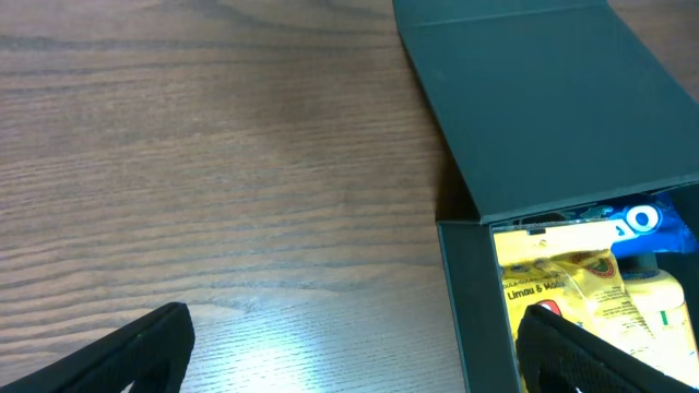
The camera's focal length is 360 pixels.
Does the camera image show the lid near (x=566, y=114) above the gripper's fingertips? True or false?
True.
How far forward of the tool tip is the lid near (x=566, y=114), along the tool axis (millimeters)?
Around 184mm.
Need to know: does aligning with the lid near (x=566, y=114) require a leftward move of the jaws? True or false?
False.
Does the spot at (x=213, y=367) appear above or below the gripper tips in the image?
Below.
